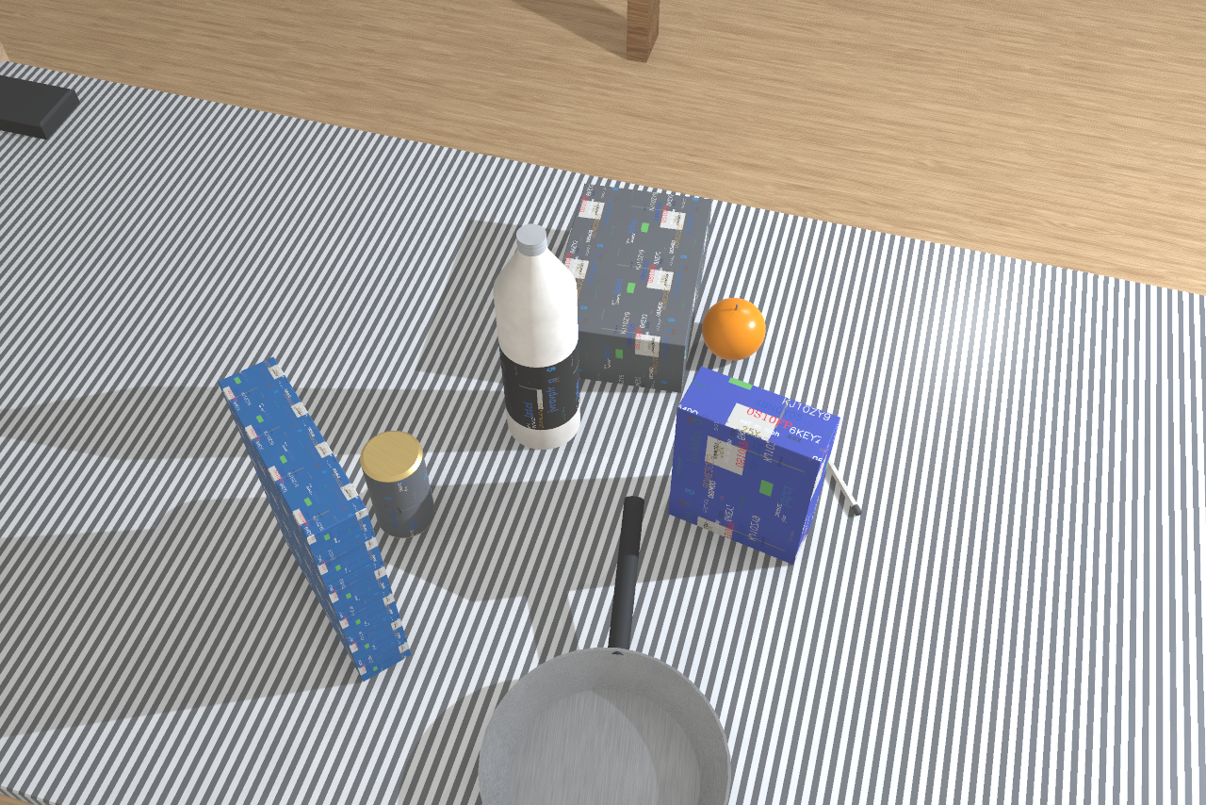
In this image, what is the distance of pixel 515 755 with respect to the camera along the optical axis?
115.1cm

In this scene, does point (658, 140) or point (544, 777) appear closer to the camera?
point (544, 777)

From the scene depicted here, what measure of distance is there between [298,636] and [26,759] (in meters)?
0.28

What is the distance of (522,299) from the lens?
1186mm

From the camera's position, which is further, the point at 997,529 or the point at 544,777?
the point at 997,529

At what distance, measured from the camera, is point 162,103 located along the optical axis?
176.8 centimetres

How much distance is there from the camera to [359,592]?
107.6cm

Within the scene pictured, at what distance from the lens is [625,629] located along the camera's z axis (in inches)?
46.70

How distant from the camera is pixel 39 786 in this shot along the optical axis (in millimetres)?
1136

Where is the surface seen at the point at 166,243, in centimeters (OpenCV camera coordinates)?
(-59.6, -21.7, 158.7)

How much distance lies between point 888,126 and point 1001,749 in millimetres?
1823

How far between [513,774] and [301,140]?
101.1 centimetres

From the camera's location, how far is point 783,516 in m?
1.22

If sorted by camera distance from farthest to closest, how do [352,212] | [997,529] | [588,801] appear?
[352,212] > [997,529] > [588,801]

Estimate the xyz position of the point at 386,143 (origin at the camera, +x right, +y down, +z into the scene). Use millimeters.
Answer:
(-318, -381, 1711)

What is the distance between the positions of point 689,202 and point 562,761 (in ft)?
2.38

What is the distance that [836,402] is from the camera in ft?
4.67
